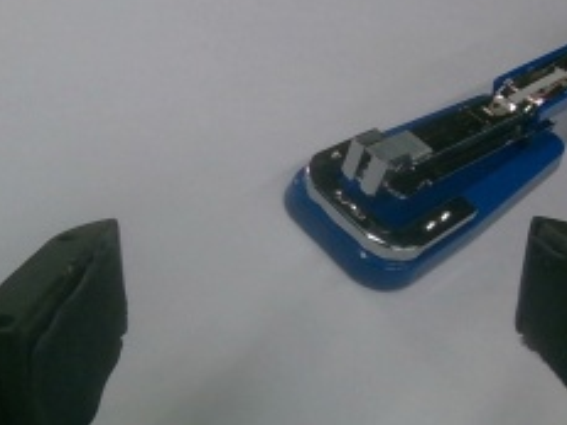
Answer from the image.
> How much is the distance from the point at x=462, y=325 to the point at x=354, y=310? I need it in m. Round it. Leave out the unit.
0.04
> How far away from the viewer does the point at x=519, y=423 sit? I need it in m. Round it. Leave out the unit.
0.16
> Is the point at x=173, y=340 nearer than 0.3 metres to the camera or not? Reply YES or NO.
YES.
